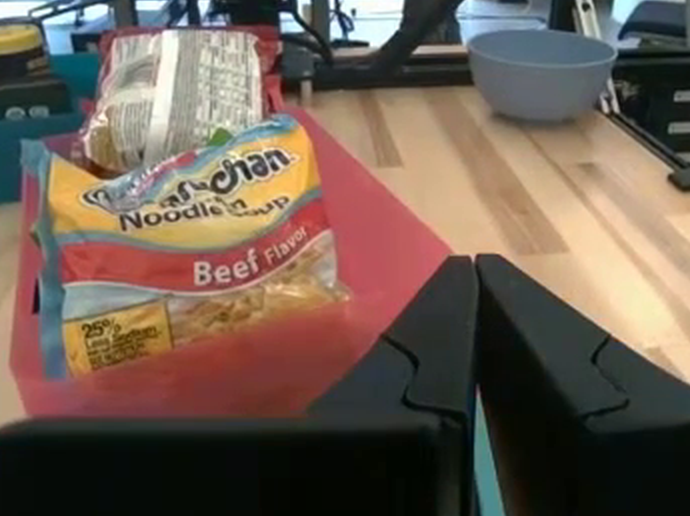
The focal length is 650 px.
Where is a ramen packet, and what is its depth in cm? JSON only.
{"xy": [185, 245], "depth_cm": 25.1}
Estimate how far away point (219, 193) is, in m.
0.27
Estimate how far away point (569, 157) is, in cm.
58.7
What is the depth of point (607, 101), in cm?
70.1
